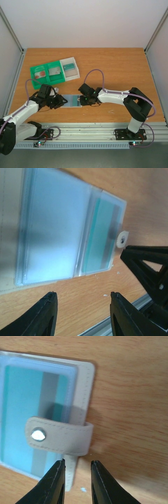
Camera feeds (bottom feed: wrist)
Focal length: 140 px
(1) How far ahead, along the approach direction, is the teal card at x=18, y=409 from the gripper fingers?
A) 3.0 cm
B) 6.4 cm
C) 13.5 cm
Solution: A
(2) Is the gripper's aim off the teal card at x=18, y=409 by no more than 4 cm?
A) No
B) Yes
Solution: A
